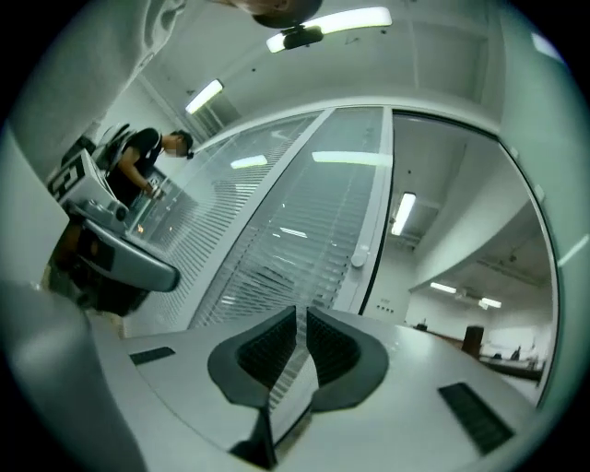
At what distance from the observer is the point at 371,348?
0.166 ft

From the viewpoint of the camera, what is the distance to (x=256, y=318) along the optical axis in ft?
0.273

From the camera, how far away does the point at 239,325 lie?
7.3cm

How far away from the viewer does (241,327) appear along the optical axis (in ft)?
0.234

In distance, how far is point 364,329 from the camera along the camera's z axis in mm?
66

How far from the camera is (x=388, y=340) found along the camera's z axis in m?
0.053
